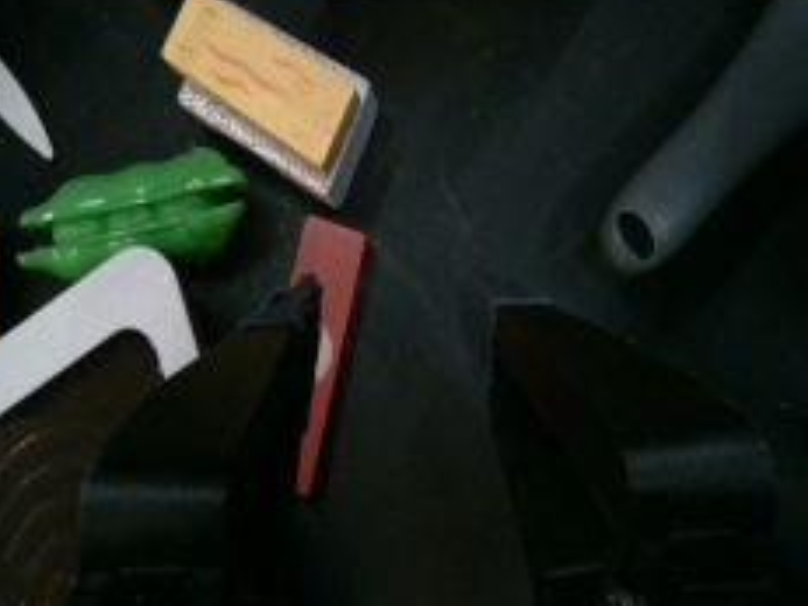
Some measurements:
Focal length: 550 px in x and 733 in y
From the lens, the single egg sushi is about 20.0 cm away.
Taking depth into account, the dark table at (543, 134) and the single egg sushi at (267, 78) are 10.3 cm apart.
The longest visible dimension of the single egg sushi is 8.2 cm.
